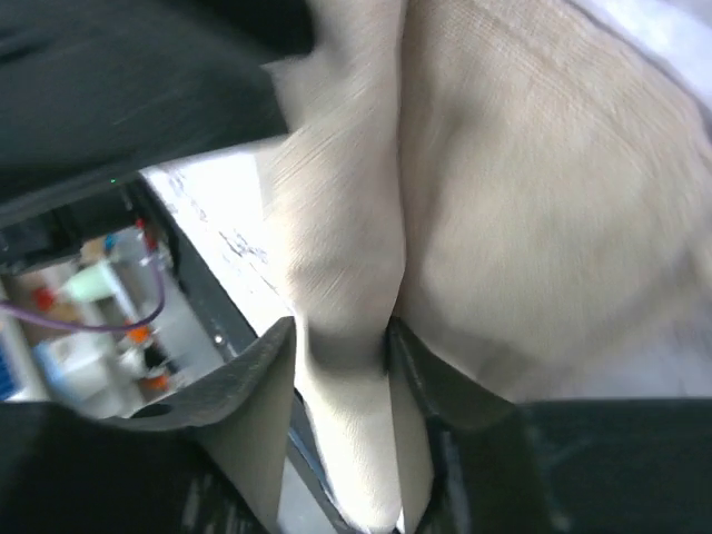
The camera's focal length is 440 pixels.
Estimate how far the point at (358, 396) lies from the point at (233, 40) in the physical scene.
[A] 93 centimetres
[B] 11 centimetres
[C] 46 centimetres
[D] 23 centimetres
[B]
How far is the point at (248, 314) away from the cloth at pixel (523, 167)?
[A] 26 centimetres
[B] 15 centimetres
[A]
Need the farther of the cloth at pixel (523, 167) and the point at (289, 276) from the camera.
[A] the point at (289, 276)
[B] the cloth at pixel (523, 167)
[A]
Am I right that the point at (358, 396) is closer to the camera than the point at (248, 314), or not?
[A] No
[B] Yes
[B]
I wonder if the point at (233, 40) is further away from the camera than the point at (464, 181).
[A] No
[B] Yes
[A]
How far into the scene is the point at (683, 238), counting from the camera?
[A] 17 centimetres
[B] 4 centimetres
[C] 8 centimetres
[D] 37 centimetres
[C]
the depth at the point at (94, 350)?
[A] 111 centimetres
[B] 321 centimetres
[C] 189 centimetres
[C]
